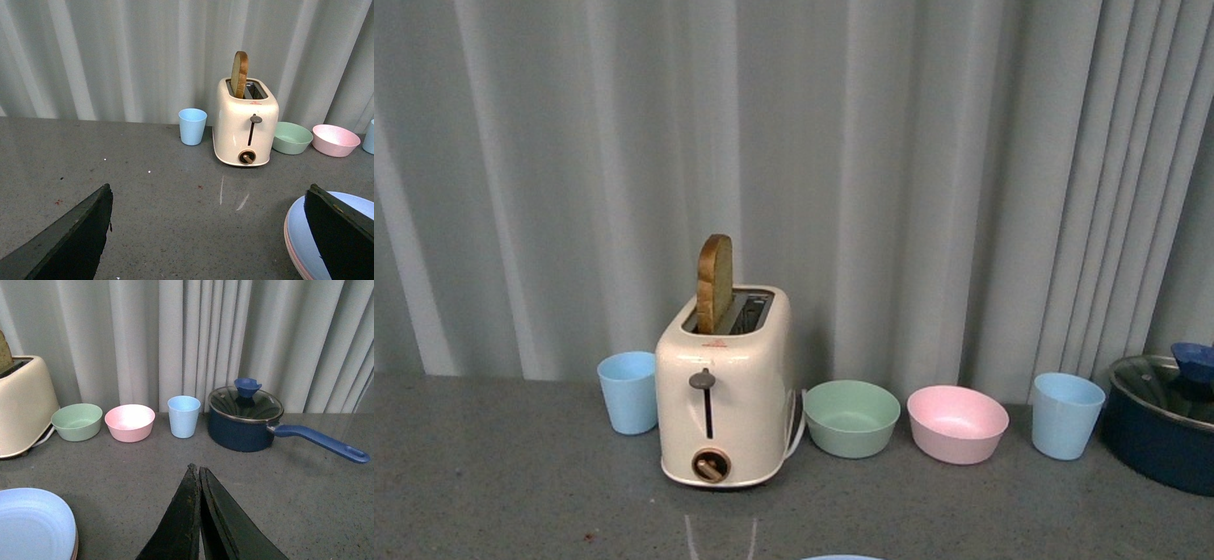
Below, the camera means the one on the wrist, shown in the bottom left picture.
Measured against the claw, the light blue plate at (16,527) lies left.
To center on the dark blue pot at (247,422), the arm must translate right.
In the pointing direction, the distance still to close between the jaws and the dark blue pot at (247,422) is 36.4 cm.
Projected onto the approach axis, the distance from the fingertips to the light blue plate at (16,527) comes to 16.2 cm.
